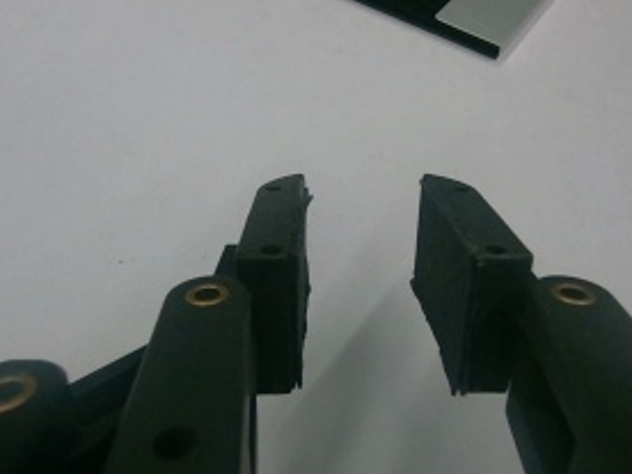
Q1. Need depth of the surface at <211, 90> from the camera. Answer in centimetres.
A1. 18.2 centimetres

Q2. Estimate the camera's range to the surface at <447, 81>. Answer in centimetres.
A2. 18.1 centimetres

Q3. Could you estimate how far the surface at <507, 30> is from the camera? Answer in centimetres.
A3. 19.6 centimetres

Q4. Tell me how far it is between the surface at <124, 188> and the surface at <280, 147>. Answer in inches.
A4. 2.0 inches

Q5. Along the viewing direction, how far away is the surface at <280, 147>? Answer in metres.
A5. 0.166 metres

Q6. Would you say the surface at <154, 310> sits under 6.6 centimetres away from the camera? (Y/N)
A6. N

